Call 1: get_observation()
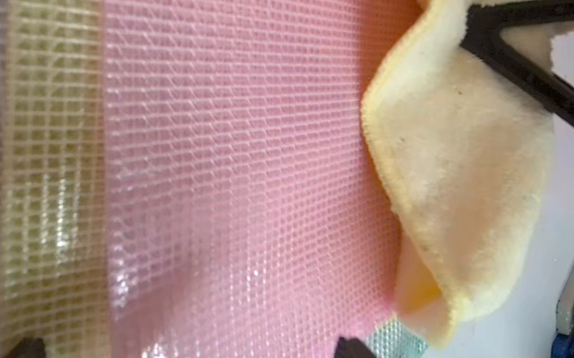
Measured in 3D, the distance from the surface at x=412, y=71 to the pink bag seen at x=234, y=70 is 86 mm.
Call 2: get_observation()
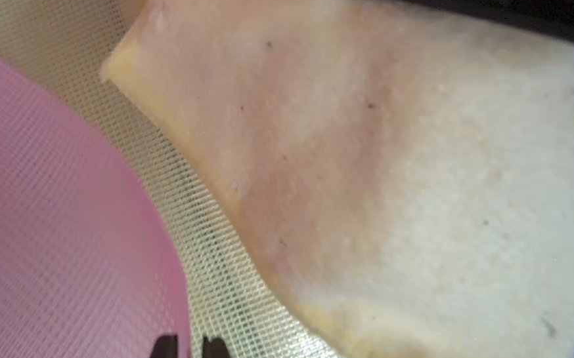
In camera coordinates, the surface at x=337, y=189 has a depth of 117 mm.
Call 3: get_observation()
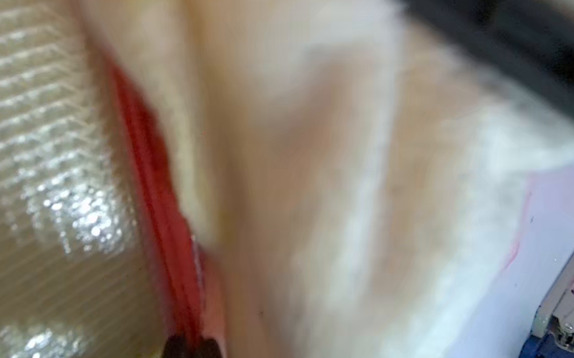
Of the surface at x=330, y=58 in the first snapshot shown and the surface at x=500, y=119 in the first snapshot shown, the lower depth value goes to the surface at x=330, y=58 in the first snapshot shown.
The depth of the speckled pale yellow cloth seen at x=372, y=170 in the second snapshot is 113 mm.
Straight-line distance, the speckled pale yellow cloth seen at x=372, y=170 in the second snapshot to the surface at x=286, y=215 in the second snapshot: 25 mm.
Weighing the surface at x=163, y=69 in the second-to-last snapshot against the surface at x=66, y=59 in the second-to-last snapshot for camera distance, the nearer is the surface at x=163, y=69 in the second-to-last snapshot.
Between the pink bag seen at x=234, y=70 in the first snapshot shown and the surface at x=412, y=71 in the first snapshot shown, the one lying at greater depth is the surface at x=412, y=71 in the first snapshot shown.
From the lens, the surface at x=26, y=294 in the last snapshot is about 71 mm away.
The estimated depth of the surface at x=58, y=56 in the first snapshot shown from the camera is 80 mm.
